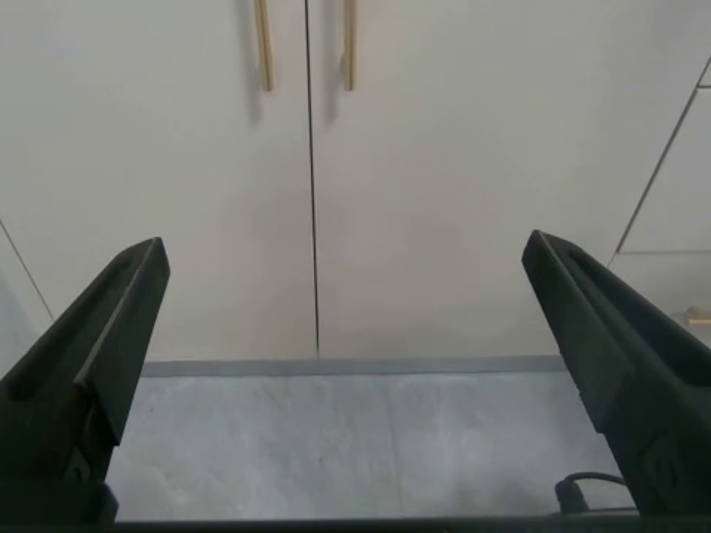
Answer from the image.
Between point (347, 486) and point (27, 165), the lens is nearest to point (27, 165).
Between point (147, 172) and point (268, 501), the lens is nearest to point (147, 172).
Between point (495, 27) and point (388, 390), the lens is nearest to point (495, 27).
The straight-line distance between point (276, 65) and point (147, 172) is 0.20 metres.
The vector from point (388, 390) to point (347, 486) has a length of 0.19 metres.
From where the picture was taken, point (276, 65) is about 0.49 metres away.
